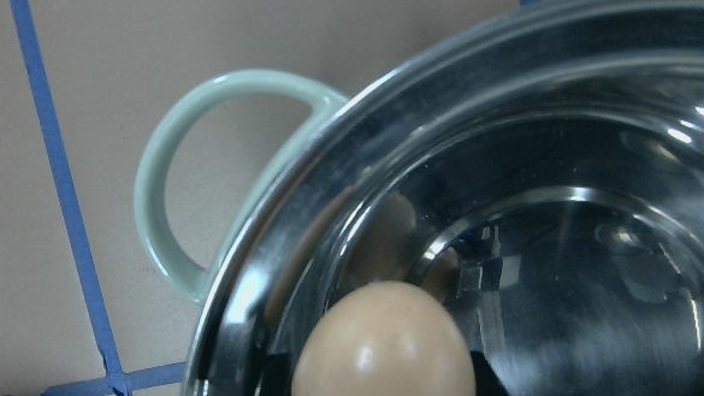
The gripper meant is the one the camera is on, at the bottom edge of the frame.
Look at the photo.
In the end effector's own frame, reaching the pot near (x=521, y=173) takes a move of 5.6 cm to the right, 5.8 cm up and 4.6 cm forward.
